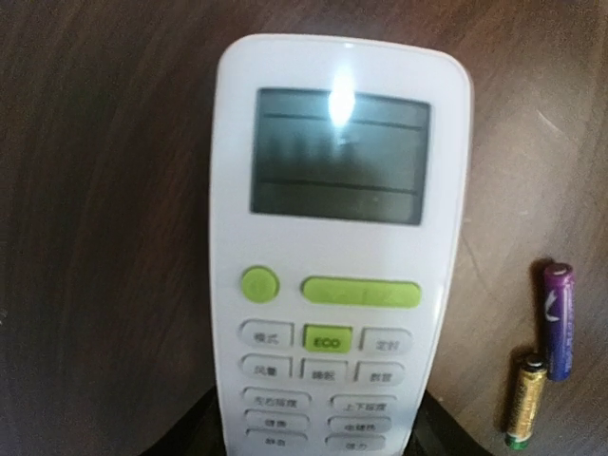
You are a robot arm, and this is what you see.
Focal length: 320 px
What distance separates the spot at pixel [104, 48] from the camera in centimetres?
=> 7.2
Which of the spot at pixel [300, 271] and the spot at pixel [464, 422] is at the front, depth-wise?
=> spot at pixel [300, 271]
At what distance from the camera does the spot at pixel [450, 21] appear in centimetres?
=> 7.0
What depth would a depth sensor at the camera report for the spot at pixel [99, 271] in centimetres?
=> 8.8
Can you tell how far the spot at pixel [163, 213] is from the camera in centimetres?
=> 8.3
